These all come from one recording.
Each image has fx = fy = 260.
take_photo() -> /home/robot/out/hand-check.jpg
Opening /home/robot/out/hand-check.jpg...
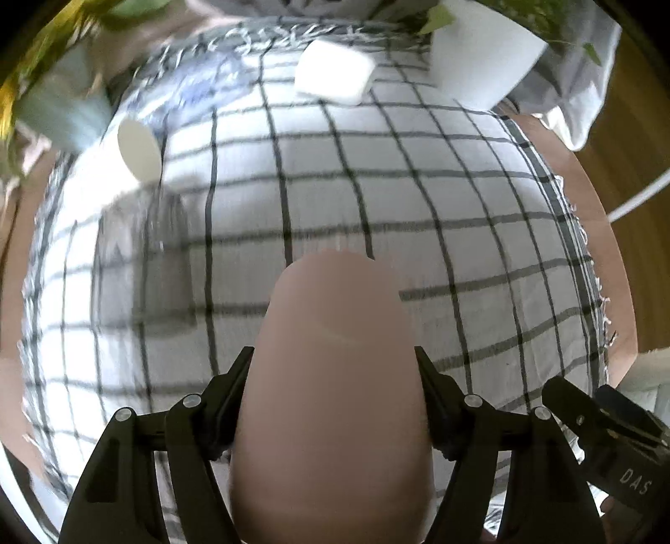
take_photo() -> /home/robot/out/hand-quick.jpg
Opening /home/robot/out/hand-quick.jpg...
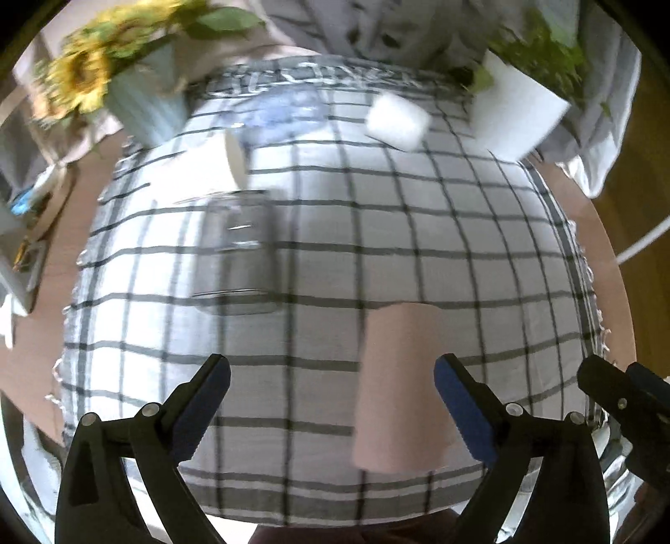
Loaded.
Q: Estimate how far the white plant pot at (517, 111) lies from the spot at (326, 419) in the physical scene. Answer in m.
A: 0.428
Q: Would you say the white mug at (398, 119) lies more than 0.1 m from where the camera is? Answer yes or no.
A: yes
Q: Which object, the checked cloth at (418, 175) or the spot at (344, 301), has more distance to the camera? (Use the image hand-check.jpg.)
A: checked cloth at (418, 175)
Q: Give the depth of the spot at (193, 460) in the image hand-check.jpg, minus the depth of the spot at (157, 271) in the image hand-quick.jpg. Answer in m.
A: -0.176
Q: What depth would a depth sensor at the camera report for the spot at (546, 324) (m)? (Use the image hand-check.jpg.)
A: 0.175
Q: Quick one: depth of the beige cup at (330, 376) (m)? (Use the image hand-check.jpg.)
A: 0.075
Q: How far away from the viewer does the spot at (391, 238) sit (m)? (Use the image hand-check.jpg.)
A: 0.185
